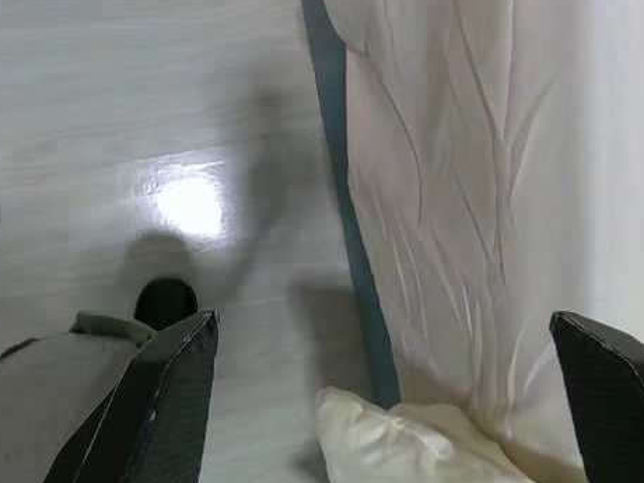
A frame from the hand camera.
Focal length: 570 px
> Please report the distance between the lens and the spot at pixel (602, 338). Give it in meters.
0.094 metres
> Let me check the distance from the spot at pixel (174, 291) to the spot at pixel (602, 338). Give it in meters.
0.583 metres
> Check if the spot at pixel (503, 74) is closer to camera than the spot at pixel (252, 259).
Yes
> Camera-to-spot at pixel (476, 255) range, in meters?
0.316 metres
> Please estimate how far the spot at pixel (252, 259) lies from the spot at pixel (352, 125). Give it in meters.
0.269 metres
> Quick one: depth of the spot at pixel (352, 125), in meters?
0.454 metres
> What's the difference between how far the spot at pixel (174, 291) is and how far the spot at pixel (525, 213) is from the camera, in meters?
0.365 metres
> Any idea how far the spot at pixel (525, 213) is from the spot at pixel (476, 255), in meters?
0.052 metres
